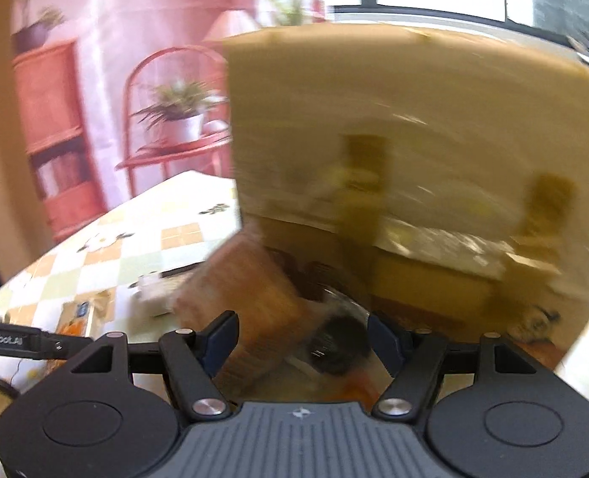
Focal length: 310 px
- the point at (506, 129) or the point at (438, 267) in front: point at (506, 129)
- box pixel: (431, 128)
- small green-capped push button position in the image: no small green-capped push button visible
